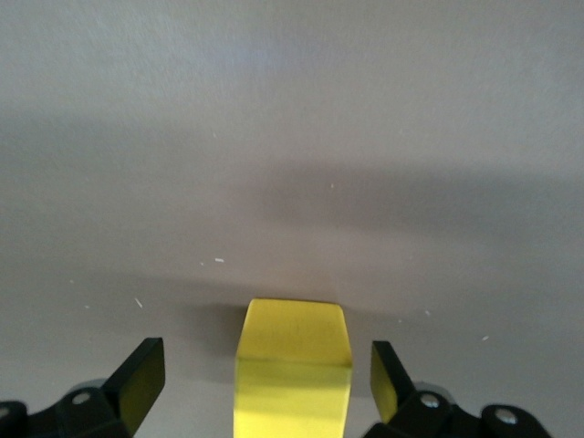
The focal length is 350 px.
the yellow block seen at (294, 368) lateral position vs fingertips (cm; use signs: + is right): 1.1
